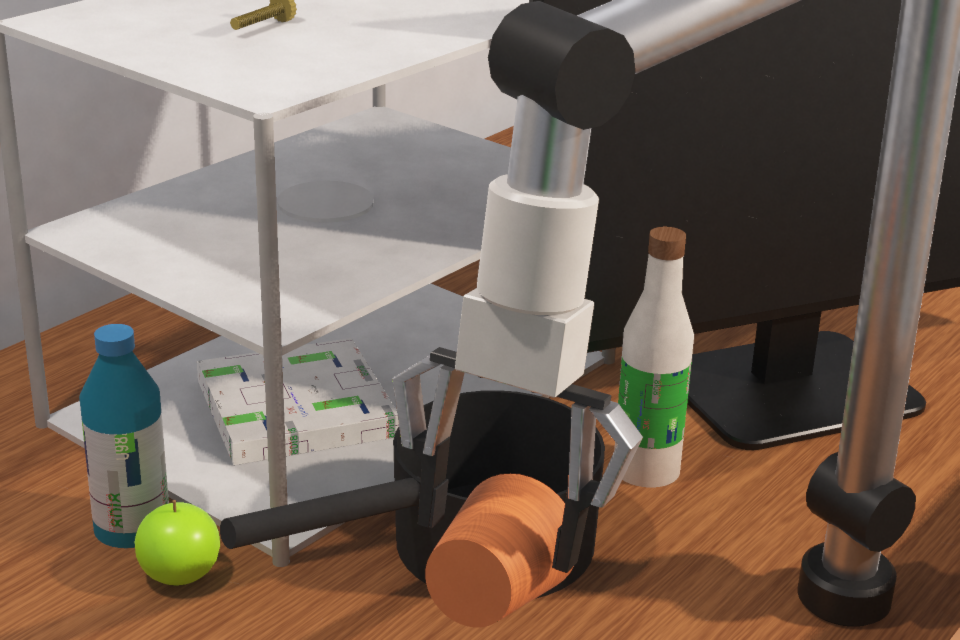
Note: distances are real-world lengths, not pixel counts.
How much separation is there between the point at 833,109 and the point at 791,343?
242 millimetres

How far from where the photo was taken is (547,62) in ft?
2.667

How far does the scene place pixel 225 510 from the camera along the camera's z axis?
129.5 centimetres

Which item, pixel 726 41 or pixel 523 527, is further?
pixel 726 41

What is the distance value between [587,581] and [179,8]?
0.583 metres

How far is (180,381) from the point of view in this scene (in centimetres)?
148.4

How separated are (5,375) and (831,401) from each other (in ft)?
2.625

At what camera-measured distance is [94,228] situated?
134.4cm

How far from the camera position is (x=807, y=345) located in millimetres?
1503

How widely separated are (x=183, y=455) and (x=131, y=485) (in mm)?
140

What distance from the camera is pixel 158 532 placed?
3.885 ft

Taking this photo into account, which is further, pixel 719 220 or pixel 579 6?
pixel 719 220

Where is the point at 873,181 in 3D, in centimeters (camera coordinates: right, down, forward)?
(36.5, -12.9, 142.9)

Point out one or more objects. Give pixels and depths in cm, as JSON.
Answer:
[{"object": "bolt", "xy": [274, 10], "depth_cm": 124.8}]

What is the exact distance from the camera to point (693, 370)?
152.4 centimetres

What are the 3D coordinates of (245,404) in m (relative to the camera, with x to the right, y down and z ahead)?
(-0.214, 0.077, 1.404)

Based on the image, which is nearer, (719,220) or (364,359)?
(719,220)

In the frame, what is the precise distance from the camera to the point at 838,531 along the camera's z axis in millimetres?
1174
